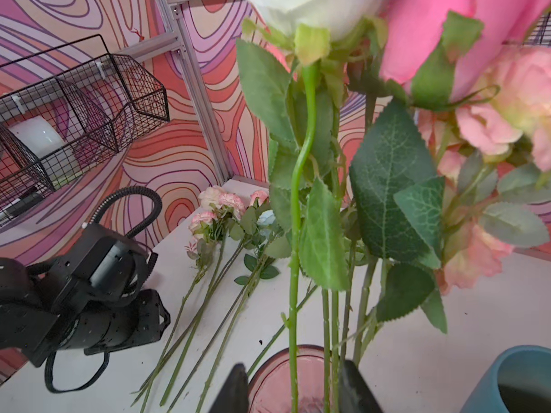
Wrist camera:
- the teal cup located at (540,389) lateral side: Right
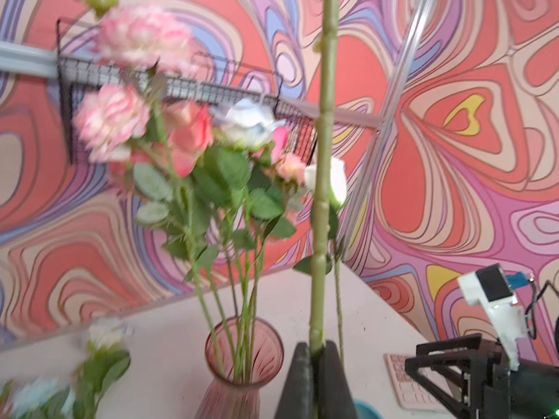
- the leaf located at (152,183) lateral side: Left
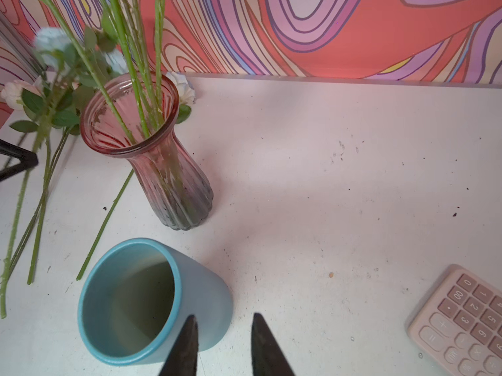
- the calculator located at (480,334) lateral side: Right
